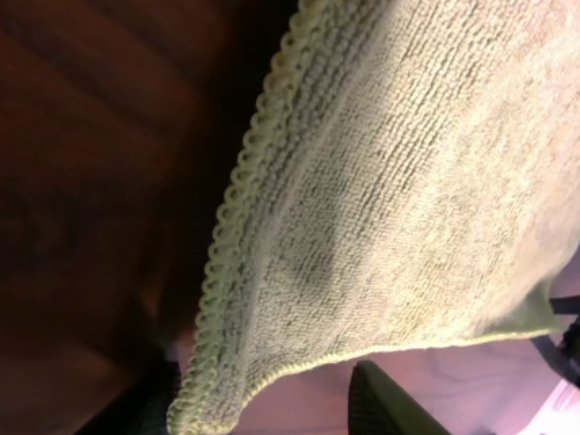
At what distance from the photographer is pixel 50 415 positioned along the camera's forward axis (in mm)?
78

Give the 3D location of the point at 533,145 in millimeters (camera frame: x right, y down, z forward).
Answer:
(87, -26, 164)

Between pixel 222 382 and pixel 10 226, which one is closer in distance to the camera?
pixel 10 226

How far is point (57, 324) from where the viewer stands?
0.230 ft

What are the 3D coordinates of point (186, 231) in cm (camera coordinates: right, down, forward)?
(-1.9, 0.2, 7.9)

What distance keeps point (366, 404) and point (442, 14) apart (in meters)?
0.078

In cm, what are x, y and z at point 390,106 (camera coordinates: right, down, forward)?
(2.1, -2.4, 9.6)

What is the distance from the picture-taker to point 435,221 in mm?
138

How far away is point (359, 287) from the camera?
124 mm

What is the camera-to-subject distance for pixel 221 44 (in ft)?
0.220

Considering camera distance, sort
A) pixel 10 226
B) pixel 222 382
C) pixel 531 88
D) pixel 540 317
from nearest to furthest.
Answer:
pixel 10 226
pixel 222 382
pixel 531 88
pixel 540 317

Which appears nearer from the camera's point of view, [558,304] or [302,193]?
[302,193]

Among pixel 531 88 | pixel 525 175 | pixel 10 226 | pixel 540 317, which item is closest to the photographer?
pixel 10 226

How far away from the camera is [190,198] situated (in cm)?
7.7

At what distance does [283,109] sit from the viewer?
0.067 metres

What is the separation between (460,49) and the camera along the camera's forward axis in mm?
101

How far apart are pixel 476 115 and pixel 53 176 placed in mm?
107

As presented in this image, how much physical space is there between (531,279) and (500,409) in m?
0.279

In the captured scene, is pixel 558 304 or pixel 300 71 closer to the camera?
pixel 300 71

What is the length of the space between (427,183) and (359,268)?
3.0 centimetres

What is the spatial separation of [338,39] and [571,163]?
177 millimetres

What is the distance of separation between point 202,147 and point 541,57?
110mm

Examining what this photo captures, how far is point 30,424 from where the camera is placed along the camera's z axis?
7.6cm
